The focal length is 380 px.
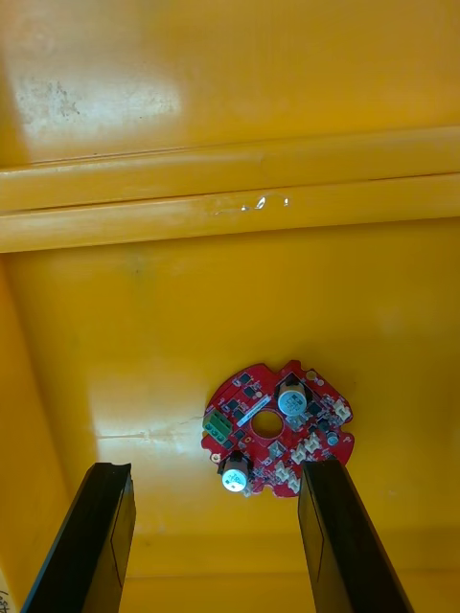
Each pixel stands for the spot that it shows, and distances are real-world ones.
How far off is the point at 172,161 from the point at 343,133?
0.331ft

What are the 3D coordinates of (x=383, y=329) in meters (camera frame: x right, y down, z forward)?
(0.095, 0.019, 0.218)

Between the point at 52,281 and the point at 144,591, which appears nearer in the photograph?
the point at 52,281

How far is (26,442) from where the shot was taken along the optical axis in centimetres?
22.9

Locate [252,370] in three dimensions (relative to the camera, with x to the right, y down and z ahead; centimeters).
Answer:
(1.9, 4.4, 22.7)

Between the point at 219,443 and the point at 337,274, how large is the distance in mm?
128

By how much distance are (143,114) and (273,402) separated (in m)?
0.177

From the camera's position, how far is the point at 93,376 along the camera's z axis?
0.237 metres

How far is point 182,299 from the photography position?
8.57 inches

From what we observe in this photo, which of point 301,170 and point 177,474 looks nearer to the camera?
point 301,170

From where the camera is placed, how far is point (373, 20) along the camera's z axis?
0.563 ft

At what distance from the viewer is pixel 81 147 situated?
195 millimetres

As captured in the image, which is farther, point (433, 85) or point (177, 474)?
point (177, 474)

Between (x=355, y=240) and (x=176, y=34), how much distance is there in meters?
0.135

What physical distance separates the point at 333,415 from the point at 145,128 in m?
0.192

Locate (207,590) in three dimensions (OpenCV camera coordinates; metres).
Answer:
(-0.010, 0.220, 0.279)

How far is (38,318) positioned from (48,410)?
6.5cm

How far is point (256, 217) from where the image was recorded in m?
0.139

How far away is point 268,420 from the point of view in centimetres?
23.6

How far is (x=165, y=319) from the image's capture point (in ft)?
0.729

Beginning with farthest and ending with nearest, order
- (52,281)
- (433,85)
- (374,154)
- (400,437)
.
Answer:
(400,437) > (52,281) > (433,85) > (374,154)

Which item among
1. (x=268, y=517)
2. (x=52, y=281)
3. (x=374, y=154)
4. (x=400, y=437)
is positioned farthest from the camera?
(x=268, y=517)

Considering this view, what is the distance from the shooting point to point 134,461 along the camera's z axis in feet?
0.839
